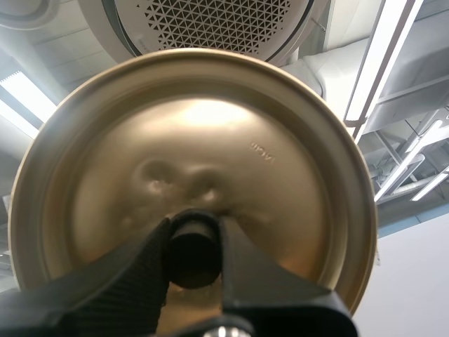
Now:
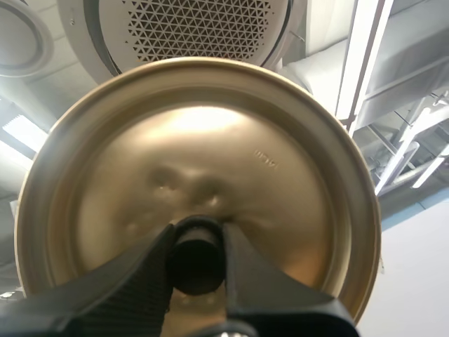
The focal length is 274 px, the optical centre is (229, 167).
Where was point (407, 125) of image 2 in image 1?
[416, 136]
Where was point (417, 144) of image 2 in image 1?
[423, 157]
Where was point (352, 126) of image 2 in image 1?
[361, 129]
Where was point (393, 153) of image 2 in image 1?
[398, 163]
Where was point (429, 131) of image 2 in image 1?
[436, 145]
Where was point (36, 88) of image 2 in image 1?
[41, 49]
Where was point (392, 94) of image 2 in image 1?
[406, 101]
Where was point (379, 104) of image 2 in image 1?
[391, 111]
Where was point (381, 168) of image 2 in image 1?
[383, 177]
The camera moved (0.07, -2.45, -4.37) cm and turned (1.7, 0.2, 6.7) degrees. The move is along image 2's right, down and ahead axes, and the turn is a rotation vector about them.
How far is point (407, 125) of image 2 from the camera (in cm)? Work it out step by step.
Same point in image 1: (416, 136)
Lens distortion: small
Without the rotation = (416, 136) rotated by (-1.7, -0.2, -6.7) degrees = (409, 123)
Disparity in x = 409 − 407 = 2 px, too small to triangulate
Estimated depth ≈ 345.3 cm
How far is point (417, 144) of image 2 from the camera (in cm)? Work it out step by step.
Same point in image 1: (423, 157)
Lens distortion: small
Without the rotation = (423, 157) rotated by (-1.7, -0.2, -6.7) degrees = (419, 143)
Disparity in x = 419 − 417 = 2 px, too small to triangulate
Estimated depth ≈ 430.7 cm
